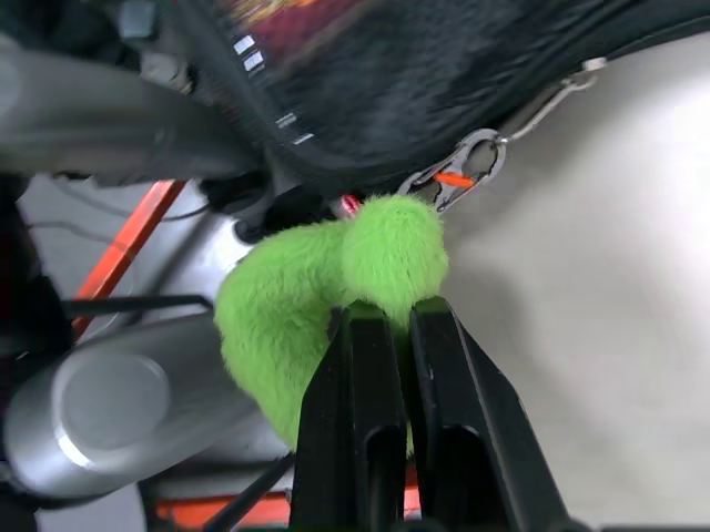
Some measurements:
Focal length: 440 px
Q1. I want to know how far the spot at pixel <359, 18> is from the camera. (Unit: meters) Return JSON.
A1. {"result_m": 0.136}

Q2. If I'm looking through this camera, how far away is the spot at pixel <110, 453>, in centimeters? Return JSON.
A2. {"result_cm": 25.0}

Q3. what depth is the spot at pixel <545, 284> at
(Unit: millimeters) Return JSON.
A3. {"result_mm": 125}

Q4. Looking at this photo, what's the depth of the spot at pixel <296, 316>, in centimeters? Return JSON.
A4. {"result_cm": 10.3}

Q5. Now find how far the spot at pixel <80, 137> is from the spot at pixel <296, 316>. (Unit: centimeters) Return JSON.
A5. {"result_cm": 35.8}

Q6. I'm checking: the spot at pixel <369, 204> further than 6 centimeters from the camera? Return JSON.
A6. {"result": true}

